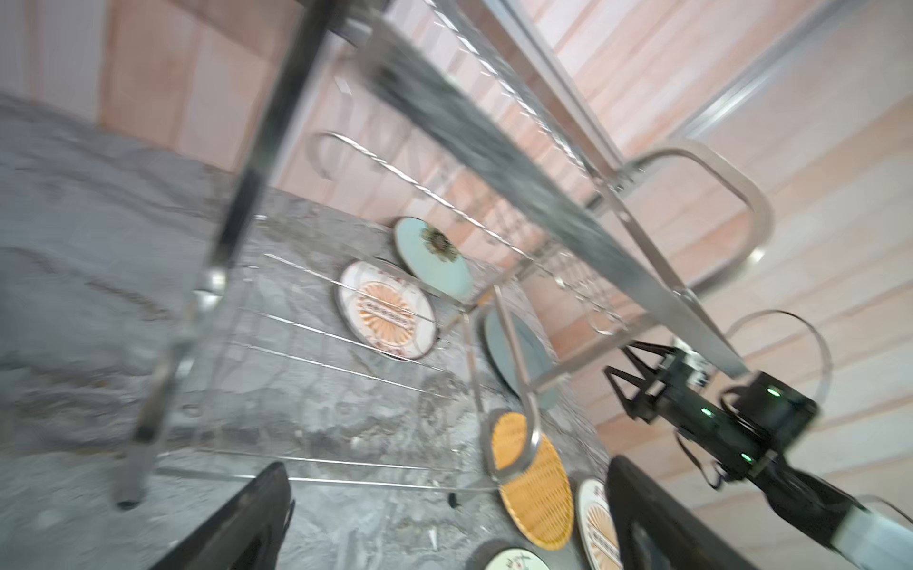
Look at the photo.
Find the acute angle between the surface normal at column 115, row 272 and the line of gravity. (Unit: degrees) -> 0
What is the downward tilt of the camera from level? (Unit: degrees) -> 29
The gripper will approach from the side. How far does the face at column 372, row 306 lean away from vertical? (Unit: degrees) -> 89
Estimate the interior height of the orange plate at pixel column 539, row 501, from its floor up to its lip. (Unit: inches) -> 0.5
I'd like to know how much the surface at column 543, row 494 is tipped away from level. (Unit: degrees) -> 6
